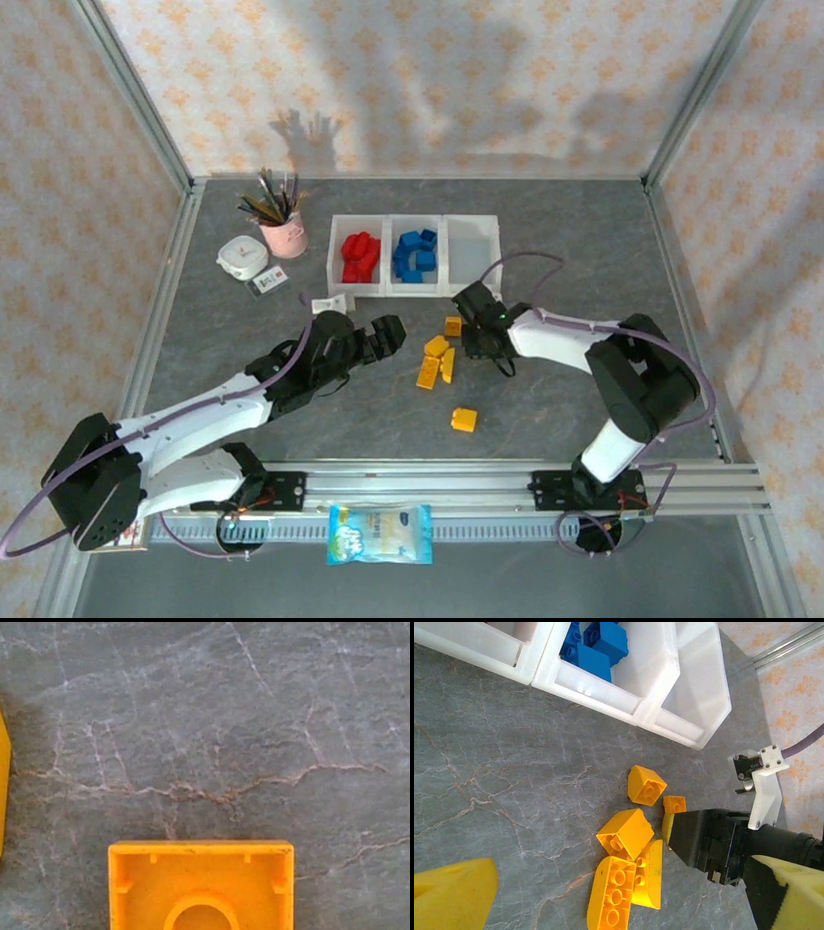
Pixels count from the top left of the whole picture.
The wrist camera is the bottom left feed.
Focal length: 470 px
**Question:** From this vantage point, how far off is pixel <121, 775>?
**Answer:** 9.3 centimetres.

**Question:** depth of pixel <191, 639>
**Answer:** 9.4 centimetres.

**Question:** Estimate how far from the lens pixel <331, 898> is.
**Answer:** 9.2 centimetres.

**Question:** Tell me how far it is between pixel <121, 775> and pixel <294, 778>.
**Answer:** 3.4 centimetres.

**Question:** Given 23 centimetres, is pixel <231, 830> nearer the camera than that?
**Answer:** Yes.

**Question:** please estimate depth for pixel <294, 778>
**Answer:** 9.2 centimetres.

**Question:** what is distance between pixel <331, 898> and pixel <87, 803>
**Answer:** 5.2 centimetres.

